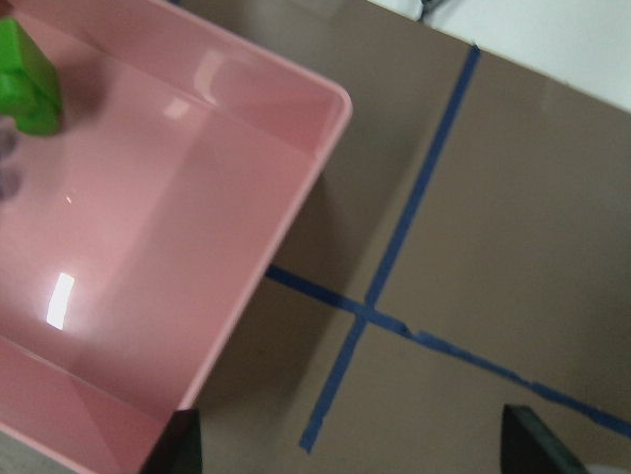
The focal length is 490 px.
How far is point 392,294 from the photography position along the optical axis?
14.31 inches

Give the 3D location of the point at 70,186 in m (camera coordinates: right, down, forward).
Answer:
(-0.182, -0.037, 0.368)

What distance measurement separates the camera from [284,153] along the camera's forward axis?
0.376 m

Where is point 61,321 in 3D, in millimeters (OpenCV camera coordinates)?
(-180, 60, 349)

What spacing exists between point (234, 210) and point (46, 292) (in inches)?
5.75

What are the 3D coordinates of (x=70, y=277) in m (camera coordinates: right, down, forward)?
(-0.176, 0.029, 0.355)

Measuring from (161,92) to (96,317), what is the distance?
0.177 m

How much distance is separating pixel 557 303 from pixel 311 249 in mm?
186

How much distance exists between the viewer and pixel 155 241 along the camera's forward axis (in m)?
0.362

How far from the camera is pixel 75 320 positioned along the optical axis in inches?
13.77

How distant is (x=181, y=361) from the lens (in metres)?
0.347

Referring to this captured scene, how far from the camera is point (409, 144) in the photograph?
1.265 feet

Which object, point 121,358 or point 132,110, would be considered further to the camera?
point 132,110

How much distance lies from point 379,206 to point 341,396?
142 millimetres

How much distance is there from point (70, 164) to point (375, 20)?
26.5 centimetres

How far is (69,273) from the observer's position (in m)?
0.355

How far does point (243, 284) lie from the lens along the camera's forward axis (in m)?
0.358

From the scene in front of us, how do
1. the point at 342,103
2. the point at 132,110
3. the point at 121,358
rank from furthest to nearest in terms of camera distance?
1. the point at 132,110
2. the point at 121,358
3. the point at 342,103

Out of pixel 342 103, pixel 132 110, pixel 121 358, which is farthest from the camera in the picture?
pixel 132 110

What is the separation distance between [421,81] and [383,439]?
27.3 cm

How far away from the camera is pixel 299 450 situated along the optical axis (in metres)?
0.342

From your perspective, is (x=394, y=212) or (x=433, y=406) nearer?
(x=433, y=406)

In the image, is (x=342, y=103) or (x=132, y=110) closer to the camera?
(x=342, y=103)
